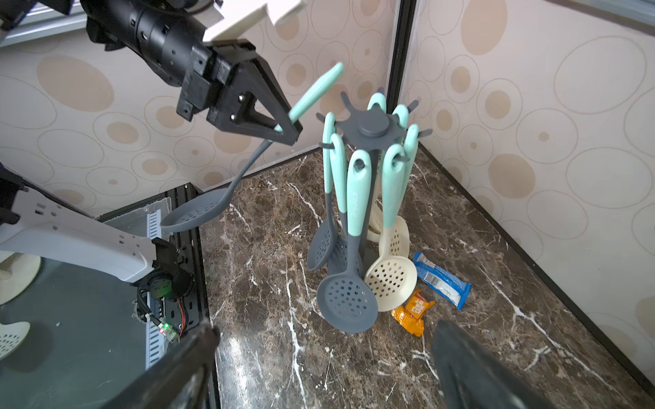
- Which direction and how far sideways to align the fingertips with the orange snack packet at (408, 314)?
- 6.6 inches to the right
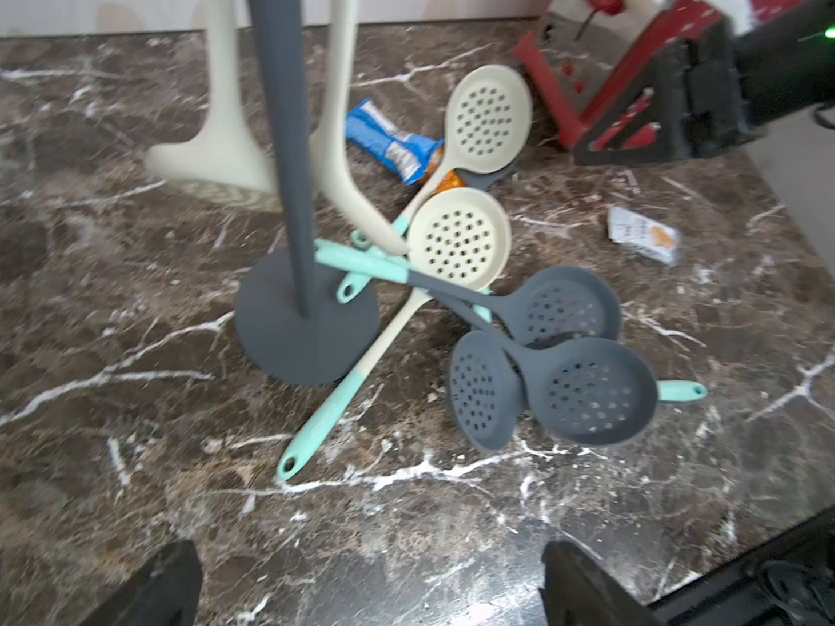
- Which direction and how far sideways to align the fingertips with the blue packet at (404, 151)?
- 1.6 inches to the right
